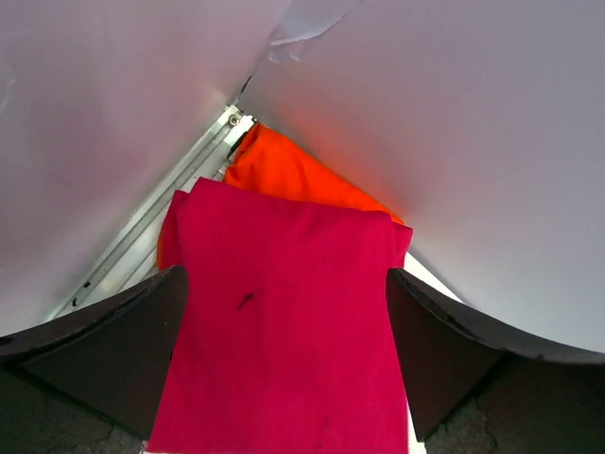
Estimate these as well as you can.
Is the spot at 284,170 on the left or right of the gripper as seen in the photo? Left.
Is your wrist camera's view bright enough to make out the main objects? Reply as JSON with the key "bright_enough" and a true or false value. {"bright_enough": true}
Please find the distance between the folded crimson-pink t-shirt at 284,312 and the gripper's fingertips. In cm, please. 17.8 cm.
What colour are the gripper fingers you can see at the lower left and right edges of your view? They are black or very dark grey.
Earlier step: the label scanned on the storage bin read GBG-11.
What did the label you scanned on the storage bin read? The storage bin's label read GBG-11.
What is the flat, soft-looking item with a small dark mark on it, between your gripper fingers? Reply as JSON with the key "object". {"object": "folded piece of fabric"}
